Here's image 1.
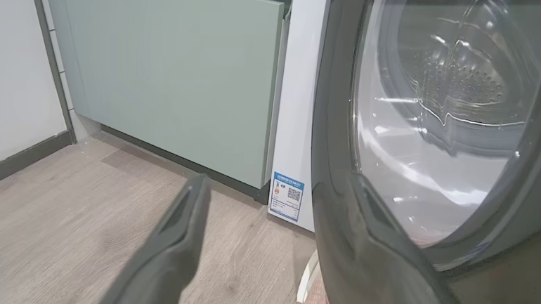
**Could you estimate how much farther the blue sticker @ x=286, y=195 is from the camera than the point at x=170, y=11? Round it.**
10 cm

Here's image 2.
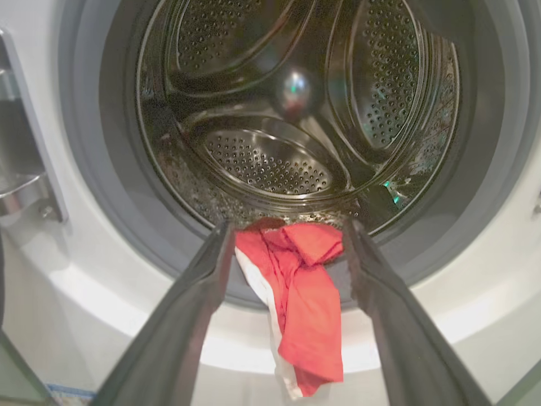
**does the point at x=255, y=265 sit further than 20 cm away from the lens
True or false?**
true

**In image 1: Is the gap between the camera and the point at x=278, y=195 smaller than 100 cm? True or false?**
true

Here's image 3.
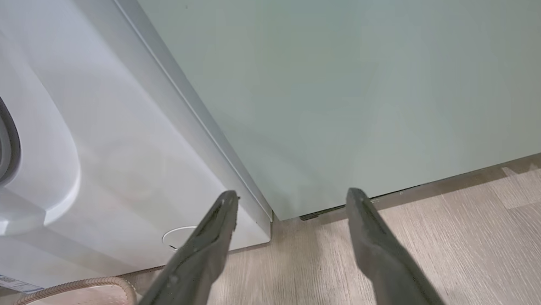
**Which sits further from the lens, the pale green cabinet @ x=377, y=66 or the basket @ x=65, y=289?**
the basket

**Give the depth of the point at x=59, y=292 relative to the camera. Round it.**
42 cm

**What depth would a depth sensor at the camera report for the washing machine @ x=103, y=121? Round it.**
27 cm

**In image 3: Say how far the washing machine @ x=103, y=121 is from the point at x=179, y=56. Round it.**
11 cm

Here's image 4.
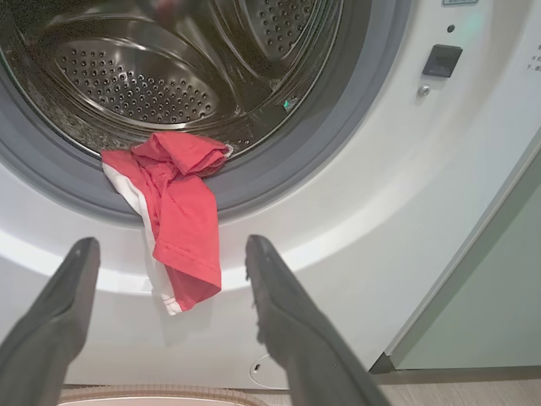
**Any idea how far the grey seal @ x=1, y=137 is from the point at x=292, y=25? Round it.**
48 cm

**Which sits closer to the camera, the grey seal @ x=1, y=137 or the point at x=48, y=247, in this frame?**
the grey seal @ x=1, y=137

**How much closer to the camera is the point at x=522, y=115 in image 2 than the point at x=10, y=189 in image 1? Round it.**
66 cm

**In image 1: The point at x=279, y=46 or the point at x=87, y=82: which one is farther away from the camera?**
the point at x=87, y=82

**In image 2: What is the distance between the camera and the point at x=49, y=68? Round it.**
18 cm

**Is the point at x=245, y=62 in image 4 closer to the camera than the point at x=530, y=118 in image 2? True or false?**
false

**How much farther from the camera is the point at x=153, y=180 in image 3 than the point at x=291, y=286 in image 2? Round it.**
6 cm

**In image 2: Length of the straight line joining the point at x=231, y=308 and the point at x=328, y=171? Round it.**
40 cm

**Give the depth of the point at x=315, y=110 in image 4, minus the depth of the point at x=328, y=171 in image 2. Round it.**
-27 cm

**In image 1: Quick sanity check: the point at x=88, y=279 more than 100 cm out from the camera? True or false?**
false

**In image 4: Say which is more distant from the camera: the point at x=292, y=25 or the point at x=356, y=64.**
the point at x=292, y=25

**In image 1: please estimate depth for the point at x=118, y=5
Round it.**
67 cm

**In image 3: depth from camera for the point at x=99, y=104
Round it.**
25 cm

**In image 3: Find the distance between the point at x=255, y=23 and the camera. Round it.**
21 cm

